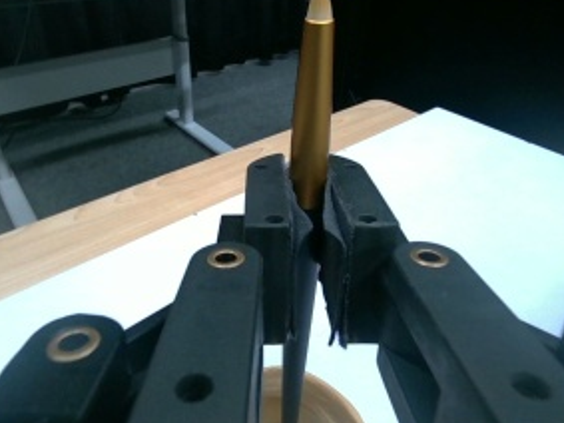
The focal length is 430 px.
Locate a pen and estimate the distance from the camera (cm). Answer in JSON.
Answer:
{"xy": [311, 100], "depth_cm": 9.8}

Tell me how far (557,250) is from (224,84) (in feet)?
7.349

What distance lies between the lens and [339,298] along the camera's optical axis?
0.090 m

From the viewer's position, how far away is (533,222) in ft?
1.340

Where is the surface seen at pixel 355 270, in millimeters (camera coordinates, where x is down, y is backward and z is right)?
(12, -85, 14)

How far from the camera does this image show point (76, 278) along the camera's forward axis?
31.4cm

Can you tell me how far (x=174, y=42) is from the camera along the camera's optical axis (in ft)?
5.537

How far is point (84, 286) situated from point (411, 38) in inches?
44.62

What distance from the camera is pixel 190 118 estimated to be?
1903 mm

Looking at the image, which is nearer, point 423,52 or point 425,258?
point 425,258

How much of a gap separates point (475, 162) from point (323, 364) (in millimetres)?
331

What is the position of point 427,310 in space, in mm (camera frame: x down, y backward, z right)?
(15, -65, 22)

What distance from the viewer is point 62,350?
0.194ft

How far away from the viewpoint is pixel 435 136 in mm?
541

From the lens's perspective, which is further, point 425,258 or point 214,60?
point 214,60

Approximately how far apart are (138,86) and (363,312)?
237.6 centimetres

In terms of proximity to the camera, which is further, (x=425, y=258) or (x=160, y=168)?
(x=160, y=168)

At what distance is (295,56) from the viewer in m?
2.799
